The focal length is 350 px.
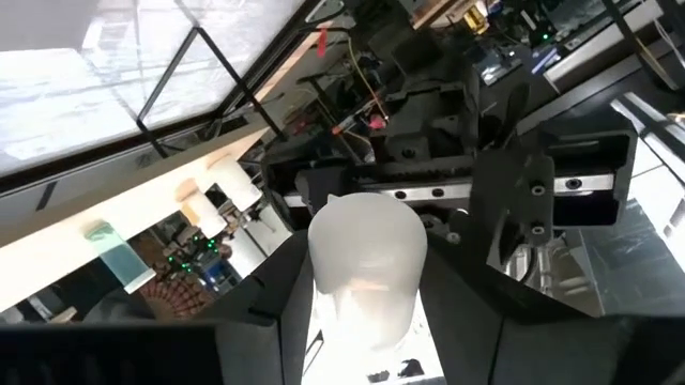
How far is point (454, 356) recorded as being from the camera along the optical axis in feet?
0.257

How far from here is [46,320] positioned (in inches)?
100.80

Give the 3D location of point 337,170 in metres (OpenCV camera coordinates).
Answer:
(-0.001, -0.010, 0.186)

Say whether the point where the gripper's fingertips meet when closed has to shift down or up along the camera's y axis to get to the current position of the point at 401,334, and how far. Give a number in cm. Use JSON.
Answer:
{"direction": "down", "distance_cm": 2.4}

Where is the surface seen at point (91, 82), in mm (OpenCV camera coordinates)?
(-269, -116, 373)

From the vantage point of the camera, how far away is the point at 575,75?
3825 millimetres

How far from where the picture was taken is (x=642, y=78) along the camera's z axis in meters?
3.472

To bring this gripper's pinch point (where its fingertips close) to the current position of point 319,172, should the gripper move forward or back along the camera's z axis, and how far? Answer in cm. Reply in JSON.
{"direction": "forward", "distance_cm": 8.1}

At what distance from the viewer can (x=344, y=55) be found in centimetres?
435.4

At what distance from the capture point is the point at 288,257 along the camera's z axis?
0.278 feet

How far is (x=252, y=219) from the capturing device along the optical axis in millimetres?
4010

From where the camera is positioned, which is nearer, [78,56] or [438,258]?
[438,258]

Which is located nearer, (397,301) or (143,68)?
(397,301)

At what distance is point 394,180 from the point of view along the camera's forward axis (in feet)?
0.644

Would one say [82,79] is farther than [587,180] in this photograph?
Yes

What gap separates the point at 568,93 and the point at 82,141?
460.0cm

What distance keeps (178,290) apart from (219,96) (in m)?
4.588

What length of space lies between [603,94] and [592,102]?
11.6cm

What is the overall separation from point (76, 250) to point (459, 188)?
340 millimetres

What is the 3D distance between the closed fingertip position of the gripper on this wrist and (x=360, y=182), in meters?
0.097

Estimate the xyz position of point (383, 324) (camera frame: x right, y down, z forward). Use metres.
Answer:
(0.012, 0.037, 0.097)

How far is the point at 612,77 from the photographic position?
369.3cm

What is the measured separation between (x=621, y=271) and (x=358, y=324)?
2.651 metres

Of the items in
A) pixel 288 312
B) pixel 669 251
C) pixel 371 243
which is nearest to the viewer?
pixel 288 312

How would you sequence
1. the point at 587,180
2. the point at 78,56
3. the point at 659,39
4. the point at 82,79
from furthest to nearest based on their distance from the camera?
1. the point at 659,39
2. the point at 82,79
3. the point at 78,56
4. the point at 587,180

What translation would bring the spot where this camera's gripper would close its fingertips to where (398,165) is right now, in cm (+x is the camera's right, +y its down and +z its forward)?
(2.1, -3.2, 8.3)

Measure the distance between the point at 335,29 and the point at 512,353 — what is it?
1.982 ft
